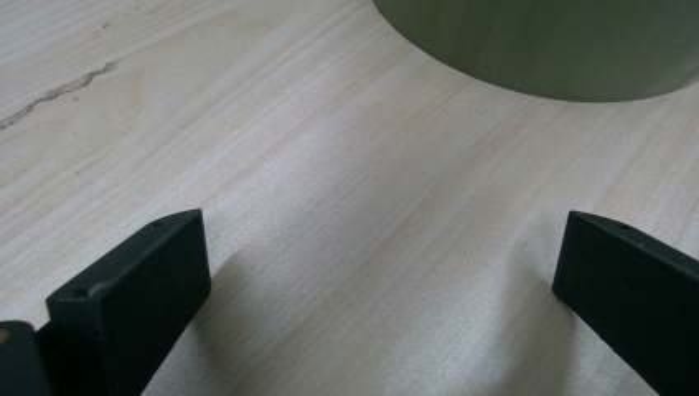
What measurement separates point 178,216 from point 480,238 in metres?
0.079

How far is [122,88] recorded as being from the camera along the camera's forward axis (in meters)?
0.128

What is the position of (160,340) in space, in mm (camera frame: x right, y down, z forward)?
(-34, 26, 65)

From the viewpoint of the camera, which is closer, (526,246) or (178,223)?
(178,223)

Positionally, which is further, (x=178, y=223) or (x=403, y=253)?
(x=403, y=253)

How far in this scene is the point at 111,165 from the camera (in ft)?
0.370

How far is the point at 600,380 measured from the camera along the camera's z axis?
0.086 m

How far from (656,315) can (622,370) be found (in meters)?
0.035

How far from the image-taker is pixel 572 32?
105 mm

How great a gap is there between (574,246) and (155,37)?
0.521 feet

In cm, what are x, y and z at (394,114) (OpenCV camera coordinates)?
(1.6, -2.8, 12.2)

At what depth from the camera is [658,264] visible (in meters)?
0.062

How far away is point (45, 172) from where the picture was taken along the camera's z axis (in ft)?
0.365

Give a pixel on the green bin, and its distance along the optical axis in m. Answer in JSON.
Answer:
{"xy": [546, 43], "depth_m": 0.111}

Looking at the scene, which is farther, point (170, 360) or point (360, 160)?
point (360, 160)

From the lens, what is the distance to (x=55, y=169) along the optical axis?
112mm

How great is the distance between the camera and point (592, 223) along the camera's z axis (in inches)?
2.95

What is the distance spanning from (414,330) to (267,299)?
0.039m
